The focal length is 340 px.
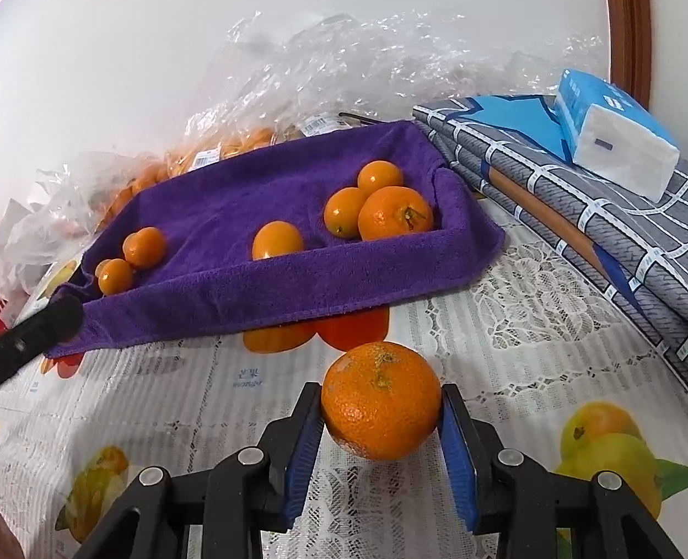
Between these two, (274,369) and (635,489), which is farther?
(274,369)

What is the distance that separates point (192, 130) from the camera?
431 millimetres

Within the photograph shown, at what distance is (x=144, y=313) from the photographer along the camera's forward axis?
7.34 inches

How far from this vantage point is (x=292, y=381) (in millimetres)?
157

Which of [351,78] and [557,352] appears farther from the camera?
[351,78]

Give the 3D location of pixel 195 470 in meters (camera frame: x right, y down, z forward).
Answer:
(-0.072, 0.086, 0.129)

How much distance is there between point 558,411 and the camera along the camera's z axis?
0.111 meters

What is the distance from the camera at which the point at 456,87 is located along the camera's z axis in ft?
1.165

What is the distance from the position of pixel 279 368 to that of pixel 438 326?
8.2 cm

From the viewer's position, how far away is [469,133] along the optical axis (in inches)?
8.74

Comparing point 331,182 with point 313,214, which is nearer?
point 313,214

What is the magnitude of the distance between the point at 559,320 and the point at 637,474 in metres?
0.087

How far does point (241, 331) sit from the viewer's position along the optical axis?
189mm

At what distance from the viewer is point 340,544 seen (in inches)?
3.73

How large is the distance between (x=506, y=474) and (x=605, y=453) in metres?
0.072

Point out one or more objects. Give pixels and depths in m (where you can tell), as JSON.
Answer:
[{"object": "tray", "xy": [264, 290], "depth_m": 0.173}, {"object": "tablecloth", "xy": [529, 327], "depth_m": 0.146}, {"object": "blue tissue pack", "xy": [618, 135], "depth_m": 0.169}, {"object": "folded checked cloth", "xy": [650, 240], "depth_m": 0.120}, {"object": "clear plastic bags", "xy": [351, 62]}]

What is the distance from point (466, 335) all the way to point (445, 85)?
0.349 meters

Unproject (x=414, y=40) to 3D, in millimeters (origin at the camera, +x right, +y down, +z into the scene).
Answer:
(83, -320, 363)
